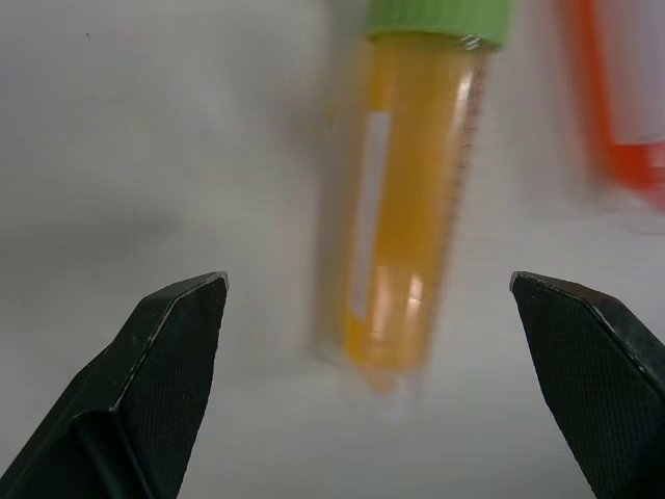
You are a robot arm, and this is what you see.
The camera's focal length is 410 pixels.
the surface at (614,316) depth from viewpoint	6.9 centimeters
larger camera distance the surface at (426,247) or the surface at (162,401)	the surface at (426,247)
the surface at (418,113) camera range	10.3 centimeters
